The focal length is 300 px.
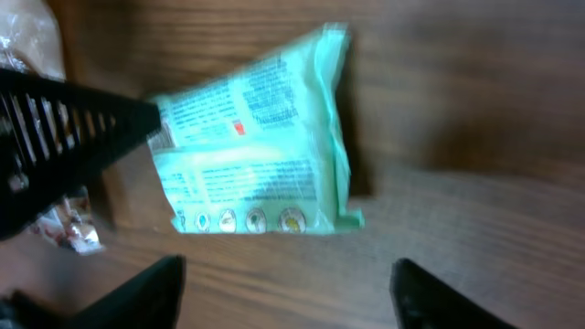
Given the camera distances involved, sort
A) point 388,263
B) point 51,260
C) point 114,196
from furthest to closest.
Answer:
1. point 51,260
2. point 114,196
3. point 388,263

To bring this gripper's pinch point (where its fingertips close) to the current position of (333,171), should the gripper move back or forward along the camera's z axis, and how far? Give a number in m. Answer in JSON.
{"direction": "forward", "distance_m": 0.019}

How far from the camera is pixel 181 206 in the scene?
0.534 feet

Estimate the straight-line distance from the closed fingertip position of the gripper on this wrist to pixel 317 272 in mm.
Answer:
73

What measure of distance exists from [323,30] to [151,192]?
0.517ft

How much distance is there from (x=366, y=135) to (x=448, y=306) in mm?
75

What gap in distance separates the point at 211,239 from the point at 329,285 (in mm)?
81

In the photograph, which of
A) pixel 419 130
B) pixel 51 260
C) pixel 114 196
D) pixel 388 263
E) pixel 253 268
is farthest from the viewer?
pixel 51 260

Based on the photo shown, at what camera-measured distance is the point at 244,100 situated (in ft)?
0.388

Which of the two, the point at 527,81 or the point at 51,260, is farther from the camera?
the point at 51,260

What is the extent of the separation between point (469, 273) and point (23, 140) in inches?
7.54

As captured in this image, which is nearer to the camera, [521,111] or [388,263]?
[521,111]

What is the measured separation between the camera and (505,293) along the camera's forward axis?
12.2 cm

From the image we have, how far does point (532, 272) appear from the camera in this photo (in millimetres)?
114

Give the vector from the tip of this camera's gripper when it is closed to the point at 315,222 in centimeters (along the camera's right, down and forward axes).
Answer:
(1.1, -1.1, 2.7)

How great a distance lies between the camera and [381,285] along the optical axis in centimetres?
14.6

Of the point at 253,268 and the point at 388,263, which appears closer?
the point at 388,263

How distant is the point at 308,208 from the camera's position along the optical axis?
121 millimetres

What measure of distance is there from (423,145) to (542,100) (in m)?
0.039

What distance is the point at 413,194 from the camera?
0.125 meters

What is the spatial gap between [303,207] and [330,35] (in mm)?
66

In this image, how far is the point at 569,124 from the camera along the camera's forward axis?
95 millimetres

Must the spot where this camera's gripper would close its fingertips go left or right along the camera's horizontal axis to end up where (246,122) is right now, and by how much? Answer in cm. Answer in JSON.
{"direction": "left", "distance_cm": 1.8}

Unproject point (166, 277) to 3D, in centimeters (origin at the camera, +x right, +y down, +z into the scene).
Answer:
(-3.5, 3.3, 8.5)

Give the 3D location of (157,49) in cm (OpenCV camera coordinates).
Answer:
(-7.2, -6.2, 16.0)

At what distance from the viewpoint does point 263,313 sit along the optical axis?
0.635 ft

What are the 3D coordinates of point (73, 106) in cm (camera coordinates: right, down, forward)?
(-9.3, -2.4, 12.6)
